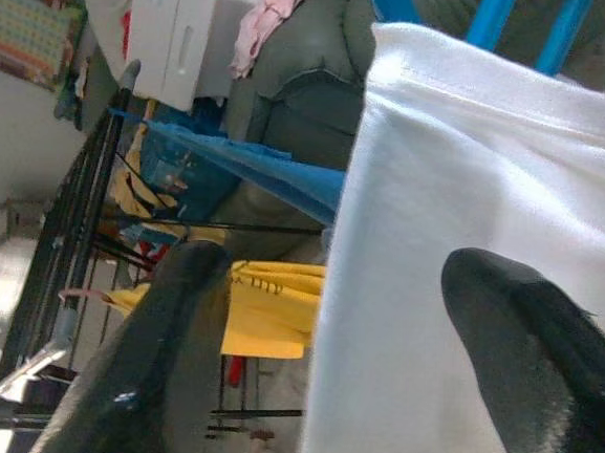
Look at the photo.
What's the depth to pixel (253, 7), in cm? 106.1
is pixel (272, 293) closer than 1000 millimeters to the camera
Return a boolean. True
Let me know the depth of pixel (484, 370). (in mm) 83
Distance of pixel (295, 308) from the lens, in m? 0.641
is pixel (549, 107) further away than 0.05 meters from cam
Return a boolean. True
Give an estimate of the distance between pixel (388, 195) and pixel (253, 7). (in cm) 109.2
